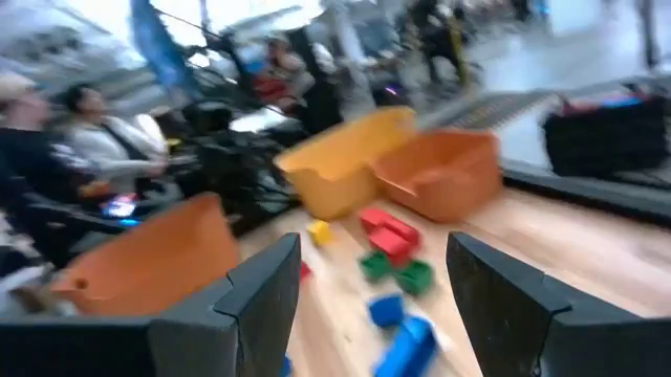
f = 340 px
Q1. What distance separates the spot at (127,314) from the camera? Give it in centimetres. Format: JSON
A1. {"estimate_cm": 54.3}

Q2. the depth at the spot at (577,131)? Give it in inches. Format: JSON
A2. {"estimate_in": 73.3}

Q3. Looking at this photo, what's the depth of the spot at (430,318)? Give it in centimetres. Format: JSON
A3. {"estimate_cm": 33.6}

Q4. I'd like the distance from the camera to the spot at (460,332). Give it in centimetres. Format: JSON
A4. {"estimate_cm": 30.9}

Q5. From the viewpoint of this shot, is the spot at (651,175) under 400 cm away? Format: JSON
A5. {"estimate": true}

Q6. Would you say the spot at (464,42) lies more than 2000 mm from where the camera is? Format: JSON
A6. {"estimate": true}

